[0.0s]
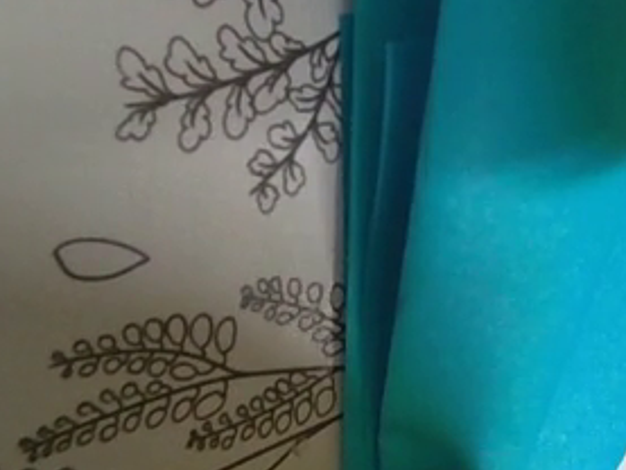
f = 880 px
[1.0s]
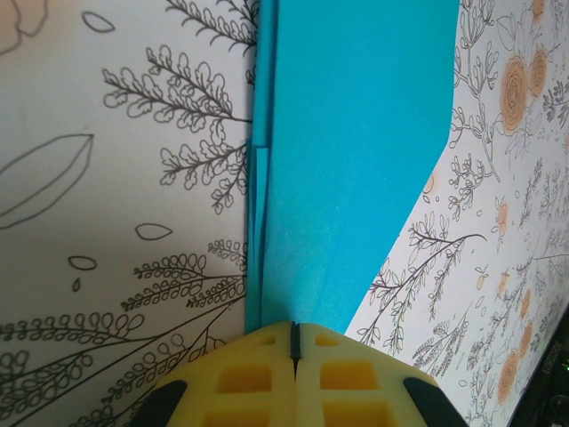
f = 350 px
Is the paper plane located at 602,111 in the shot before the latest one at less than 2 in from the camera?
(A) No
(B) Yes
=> (A)
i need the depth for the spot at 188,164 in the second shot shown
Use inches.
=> 3 in.
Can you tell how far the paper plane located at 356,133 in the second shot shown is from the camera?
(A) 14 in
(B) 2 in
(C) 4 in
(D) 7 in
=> (C)
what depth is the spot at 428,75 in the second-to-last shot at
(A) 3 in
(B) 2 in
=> (A)
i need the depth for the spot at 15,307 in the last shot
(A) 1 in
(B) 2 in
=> (B)
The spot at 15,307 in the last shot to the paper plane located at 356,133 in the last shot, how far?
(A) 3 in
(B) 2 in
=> (A)
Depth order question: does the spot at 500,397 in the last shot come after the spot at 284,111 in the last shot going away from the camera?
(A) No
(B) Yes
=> (B)
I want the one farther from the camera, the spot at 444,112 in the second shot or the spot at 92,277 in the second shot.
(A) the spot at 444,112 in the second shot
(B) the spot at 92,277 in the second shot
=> (A)
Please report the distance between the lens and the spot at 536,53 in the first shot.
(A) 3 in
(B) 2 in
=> (A)
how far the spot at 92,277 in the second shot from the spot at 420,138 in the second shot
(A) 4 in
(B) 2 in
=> (A)
